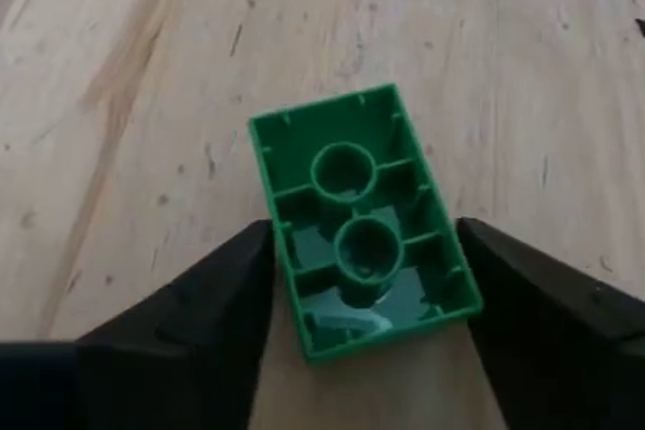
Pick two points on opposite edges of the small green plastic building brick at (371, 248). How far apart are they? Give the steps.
True size: about 4.7 cm
Opposite edges: (330, 98), (396, 337)
Apparent size = sqrt((396 - 330)^2 + (337 - 98)^2) = 248 px
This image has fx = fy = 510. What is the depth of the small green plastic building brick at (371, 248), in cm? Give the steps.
Distance from the camera = focal length * true size / apparent size = 510 * 4.7 / 248 = 9.7 cm
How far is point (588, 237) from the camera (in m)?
0.118
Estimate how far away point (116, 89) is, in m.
0.138
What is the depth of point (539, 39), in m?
0.142
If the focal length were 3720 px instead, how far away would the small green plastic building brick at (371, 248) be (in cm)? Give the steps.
Distance from the camera = focal length * true size / apparent size = 3720 * 4.7 / 248 = 70.5 cm
